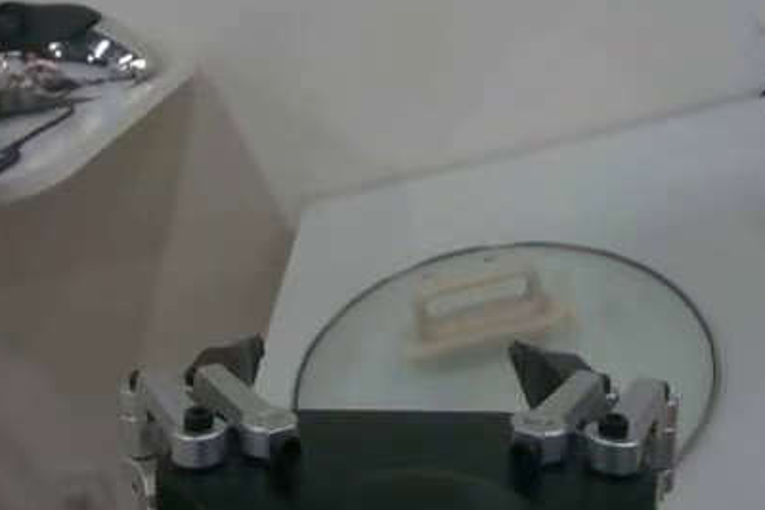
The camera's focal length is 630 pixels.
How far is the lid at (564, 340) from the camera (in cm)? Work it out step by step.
Physical size: about 27.8 cm
Endpoints: (337, 316), (716, 357)
Size in the image = sqrt((716 - 337)^2 + (357 - 316)^2) = 381 px
Distance from the camera = focal length * physical size / size in the image = 630 * 27.8 / 381 = 46.0 cm
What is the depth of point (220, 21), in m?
0.694
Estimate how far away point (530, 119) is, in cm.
72.5
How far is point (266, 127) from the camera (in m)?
0.742
